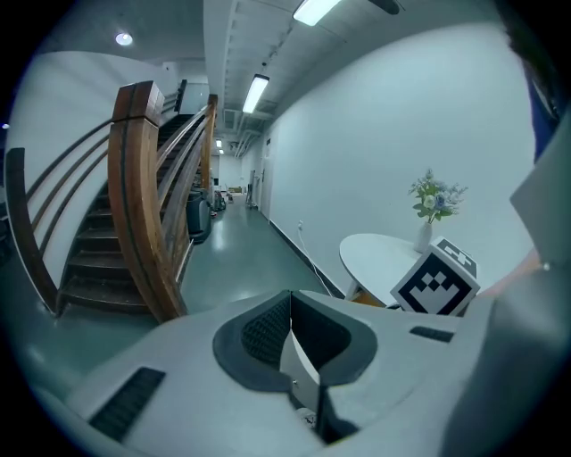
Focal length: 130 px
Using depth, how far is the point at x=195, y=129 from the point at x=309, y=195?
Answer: 1.495 m
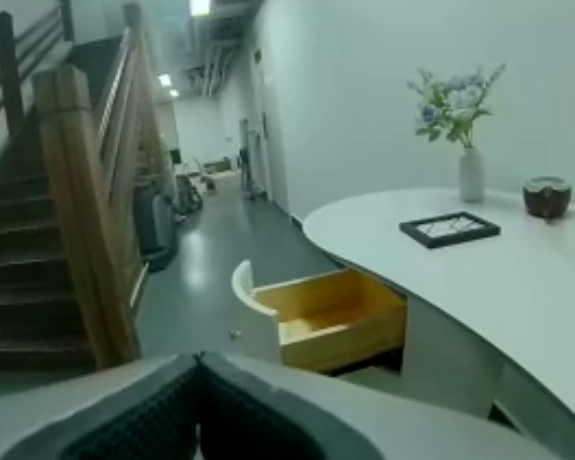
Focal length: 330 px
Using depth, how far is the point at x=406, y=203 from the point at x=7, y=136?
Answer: 3.227 m
